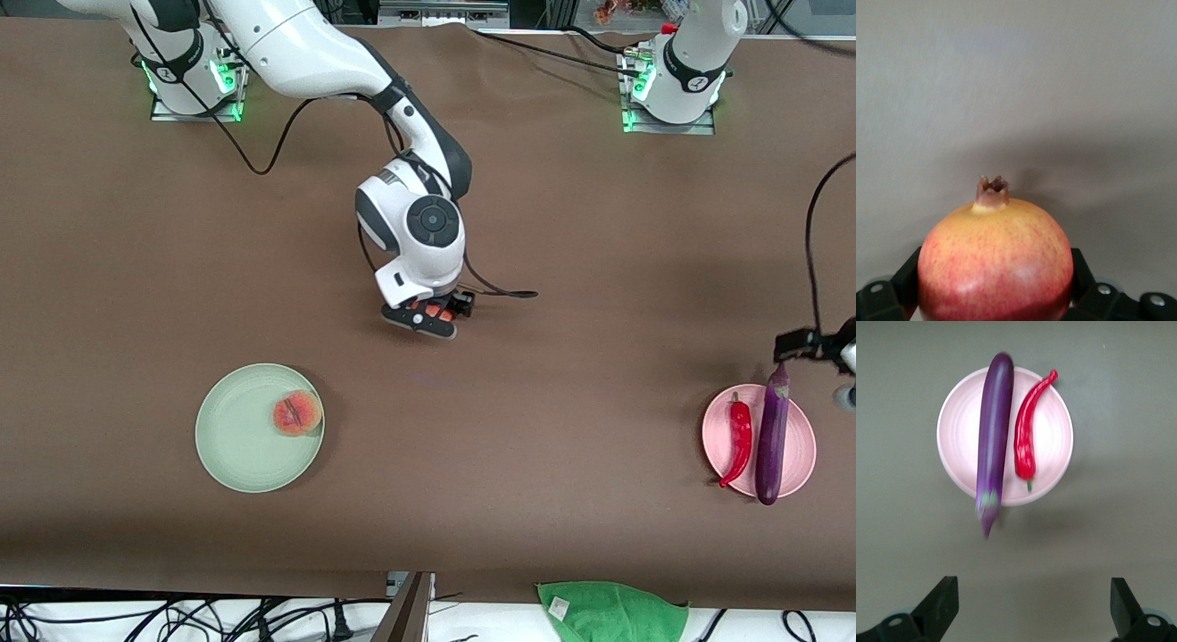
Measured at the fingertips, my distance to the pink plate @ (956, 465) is 27.6 centimetres.
